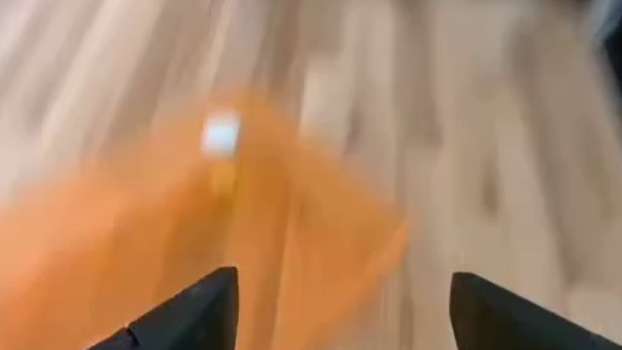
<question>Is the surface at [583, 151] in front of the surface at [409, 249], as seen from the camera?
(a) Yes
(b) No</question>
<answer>(b)</answer>
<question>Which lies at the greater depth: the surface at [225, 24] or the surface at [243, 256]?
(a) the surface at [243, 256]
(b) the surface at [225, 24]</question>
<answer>(b)</answer>
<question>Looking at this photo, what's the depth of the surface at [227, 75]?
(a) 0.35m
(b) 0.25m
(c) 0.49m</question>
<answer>(c)</answer>
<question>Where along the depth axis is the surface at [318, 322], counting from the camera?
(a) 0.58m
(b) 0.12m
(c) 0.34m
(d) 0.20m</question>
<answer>(c)</answer>
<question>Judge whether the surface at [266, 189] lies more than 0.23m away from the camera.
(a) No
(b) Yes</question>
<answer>(b)</answer>
